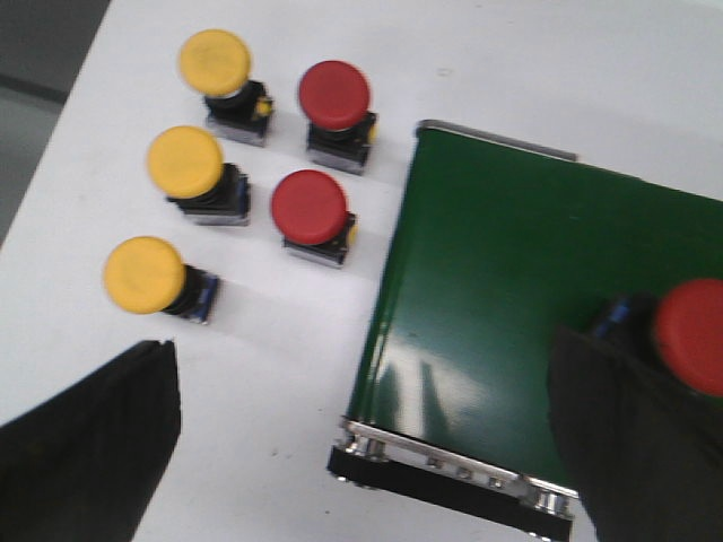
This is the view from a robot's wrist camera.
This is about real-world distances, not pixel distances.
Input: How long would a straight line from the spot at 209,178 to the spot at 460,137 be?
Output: 127 mm
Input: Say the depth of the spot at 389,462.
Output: 249 mm
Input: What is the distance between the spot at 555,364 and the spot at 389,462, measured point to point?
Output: 162 mm
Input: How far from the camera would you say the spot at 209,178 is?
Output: 272 mm
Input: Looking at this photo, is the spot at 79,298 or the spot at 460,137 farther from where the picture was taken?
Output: the spot at 79,298
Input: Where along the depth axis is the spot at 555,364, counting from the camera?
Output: 107 mm
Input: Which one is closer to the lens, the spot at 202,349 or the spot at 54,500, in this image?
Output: the spot at 54,500
